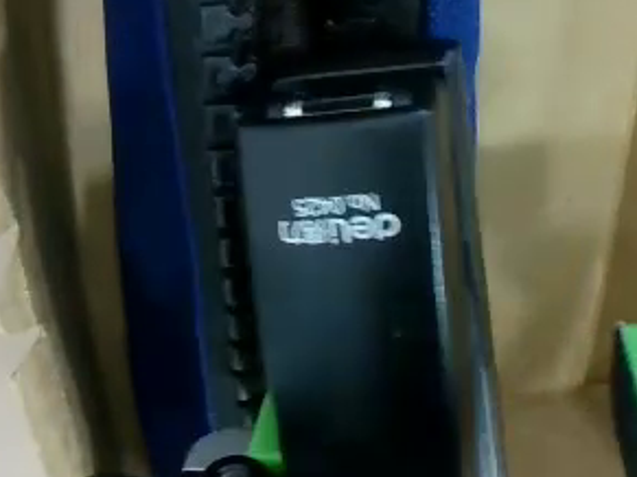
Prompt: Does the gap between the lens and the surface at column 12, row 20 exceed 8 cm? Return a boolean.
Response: true

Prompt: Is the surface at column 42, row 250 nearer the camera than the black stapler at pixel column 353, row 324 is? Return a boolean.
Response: false

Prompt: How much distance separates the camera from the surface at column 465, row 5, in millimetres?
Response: 132

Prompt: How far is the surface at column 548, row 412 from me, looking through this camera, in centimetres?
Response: 28.8

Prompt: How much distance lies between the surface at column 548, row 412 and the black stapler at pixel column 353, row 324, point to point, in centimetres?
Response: 20.3

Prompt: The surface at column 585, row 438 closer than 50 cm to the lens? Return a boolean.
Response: true

